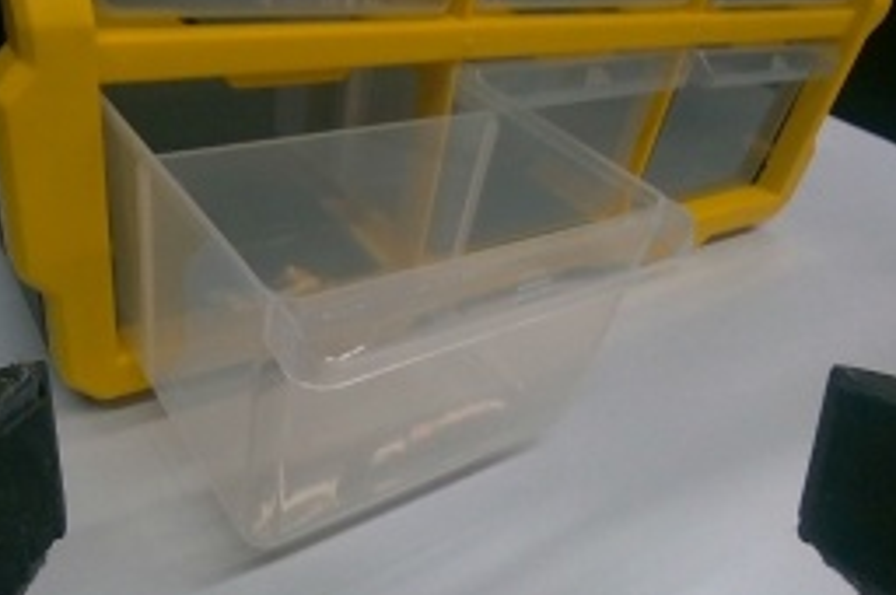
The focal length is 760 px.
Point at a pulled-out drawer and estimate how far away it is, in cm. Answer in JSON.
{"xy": [393, 302], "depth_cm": 14.6}
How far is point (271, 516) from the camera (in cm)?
18.7
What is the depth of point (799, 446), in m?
0.29
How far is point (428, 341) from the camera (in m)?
0.15
